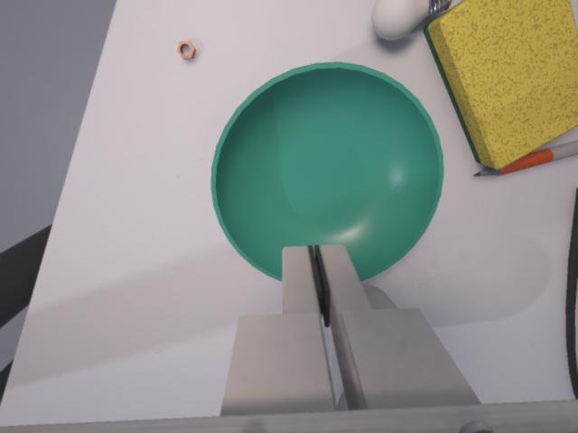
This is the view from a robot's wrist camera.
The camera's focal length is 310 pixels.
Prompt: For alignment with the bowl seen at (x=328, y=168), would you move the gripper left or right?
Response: Should be right.

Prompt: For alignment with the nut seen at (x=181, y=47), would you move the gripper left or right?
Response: Should be left.

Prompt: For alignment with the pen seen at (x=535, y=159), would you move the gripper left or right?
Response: Should be right.

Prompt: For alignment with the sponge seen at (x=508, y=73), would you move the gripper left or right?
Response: Should be right.

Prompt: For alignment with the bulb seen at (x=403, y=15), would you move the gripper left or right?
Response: Should be right.

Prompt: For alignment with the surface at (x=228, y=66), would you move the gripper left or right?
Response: Should be left.

